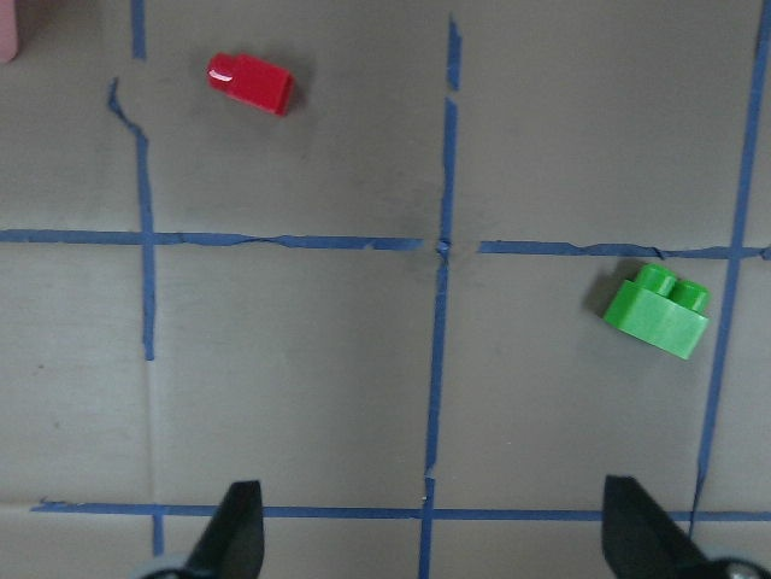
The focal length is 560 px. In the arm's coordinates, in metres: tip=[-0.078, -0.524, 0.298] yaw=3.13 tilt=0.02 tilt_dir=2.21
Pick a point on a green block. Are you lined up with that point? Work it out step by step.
Green block: pixel (659, 308)
Spot straight below the gripper: (398, 312)
Offset right in the image ≈ 0.200 m
Offset up in the image ≈ 0.004 m
Image right, in the arm's axes = (cos(yaw), sin(yaw)) = (cos(3.13), sin(3.13)) = (-1.000, 0.012)
Image up, in the arm's axes = (-sin(yaw), cos(yaw)) = (-0.012, -1.000)
Move = offset right · image right + offset up · image up = 0.200 · (-1.000, 0.012) + 0.004 · (-0.012, -1.000) = (-0.200, -0.002) m
Target = tip + move = (-0.078, -0.524) + (-0.200, -0.002) = (-0.278, -0.526) m
Length of the move = √((-0.200)² + (-0.002)²) = 0.200 m
Lined up (within 0.02 m)? 0.200 ≥ 0.02, so no
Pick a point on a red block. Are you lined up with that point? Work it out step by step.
Red block: pixel (253, 81)
Spot straight below the gripper: (398, 312)
Offset right in the image ≈ -0.100 m
Offset up in the image ≈ 0.175 m
Image right, in the arm's axes = (cos(yaw), sin(yaw)) = (cos(3.13), sin(3.13)) = (-1.000, 0.012)
Image up, in the arm's axes = (-sin(yaw), cos(yaw)) = (-0.012, -1.000)
Move = offset right · image right + offset up · image up = -0.100 · (-1.000, 0.012) + 0.175 · (-0.012, -1.000) = (0.098, -0.176) m
Target = tip + move = (-0.078, -0.524) + (0.098, -0.176) = (0.020, -0.700) m
Length of the move = √(0.098² + (-0.176)²) = 0.201 m
Lined up (within 0.02 m)? 0.201 ≥ 0.02, so no
